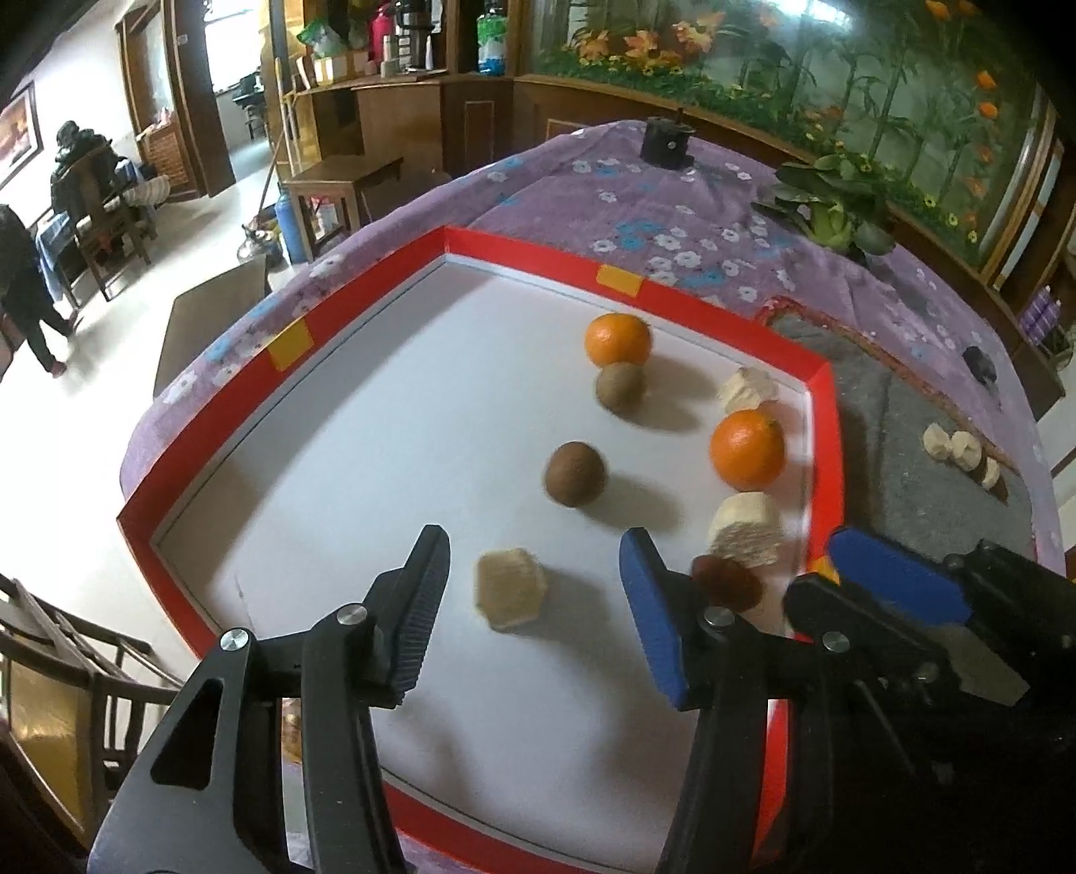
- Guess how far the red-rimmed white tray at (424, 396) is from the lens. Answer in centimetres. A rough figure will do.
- About 19 cm
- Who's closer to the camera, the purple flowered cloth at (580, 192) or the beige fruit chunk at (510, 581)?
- The beige fruit chunk
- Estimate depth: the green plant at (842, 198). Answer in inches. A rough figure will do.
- About 12 in
